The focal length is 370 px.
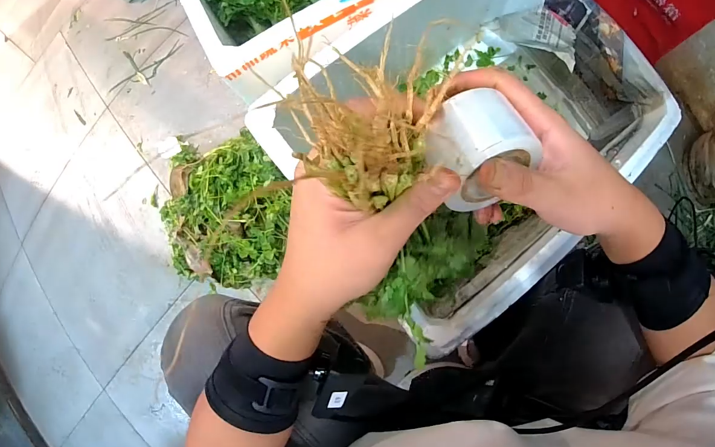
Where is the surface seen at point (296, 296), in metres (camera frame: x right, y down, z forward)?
(-0.037, 0.044, 0.220)

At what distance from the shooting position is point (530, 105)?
0.651 feet

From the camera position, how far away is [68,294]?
0.801m

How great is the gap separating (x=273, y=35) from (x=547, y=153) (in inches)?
18.66

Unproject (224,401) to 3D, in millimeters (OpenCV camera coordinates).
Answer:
(-100, 136, 247)

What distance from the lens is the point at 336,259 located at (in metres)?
0.209

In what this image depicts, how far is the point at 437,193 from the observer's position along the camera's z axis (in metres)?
0.180

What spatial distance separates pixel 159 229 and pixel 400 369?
25.37 inches

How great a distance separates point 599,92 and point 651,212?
1.726ft

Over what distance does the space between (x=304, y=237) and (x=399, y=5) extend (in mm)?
454

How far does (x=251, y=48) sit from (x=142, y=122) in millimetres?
499

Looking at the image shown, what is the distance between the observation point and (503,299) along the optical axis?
452 millimetres

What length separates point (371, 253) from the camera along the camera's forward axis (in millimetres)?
207

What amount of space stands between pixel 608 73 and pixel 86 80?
4.344 feet

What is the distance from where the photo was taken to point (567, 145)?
0.194 meters

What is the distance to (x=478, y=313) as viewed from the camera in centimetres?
45.7

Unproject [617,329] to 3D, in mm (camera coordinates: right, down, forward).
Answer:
(259, 105, 291)

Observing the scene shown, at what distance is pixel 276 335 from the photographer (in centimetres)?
22.7
